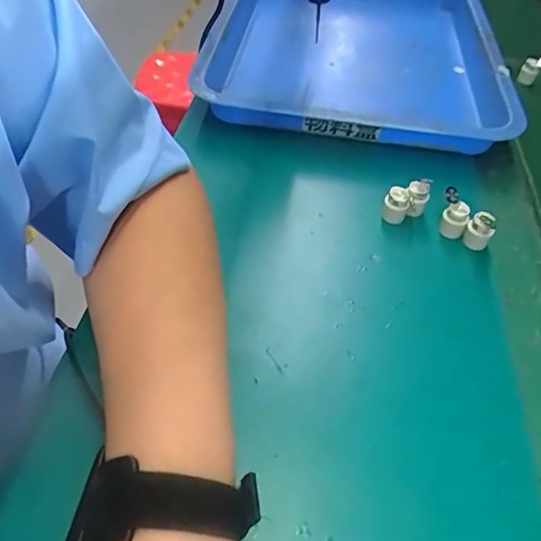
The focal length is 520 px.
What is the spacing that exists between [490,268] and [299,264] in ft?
0.505

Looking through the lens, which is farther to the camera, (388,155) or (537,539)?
(388,155)

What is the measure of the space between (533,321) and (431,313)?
8.0cm

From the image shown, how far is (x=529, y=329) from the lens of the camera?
0.381 meters

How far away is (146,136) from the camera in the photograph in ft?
1.012

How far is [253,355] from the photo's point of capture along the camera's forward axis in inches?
13.90

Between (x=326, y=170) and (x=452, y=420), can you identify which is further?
(x=326, y=170)

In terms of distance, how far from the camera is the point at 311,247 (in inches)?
16.68

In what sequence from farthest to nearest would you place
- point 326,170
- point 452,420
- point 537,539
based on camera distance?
1. point 326,170
2. point 452,420
3. point 537,539

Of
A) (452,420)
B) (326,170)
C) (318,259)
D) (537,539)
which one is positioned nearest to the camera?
(537,539)

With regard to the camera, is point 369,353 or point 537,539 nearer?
point 537,539

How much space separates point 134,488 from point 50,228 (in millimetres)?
183

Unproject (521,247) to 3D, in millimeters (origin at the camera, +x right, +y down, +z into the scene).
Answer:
(213, -19, 442)

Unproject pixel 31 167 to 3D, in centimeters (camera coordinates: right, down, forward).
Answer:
(-11.7, -5.0, 25.4)

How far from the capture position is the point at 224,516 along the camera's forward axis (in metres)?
0.224

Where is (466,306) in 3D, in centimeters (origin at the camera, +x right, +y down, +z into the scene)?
(14.5, 2.6, 38.7)

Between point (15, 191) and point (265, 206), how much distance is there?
24.3cm

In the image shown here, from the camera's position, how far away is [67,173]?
26.4 centimetres

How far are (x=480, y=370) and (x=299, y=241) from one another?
16.7 cm

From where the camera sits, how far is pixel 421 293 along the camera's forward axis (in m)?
0.395

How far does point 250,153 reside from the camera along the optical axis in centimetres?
50.8

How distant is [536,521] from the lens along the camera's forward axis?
0.291 metres

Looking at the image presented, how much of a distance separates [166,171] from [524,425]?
272 millimetres
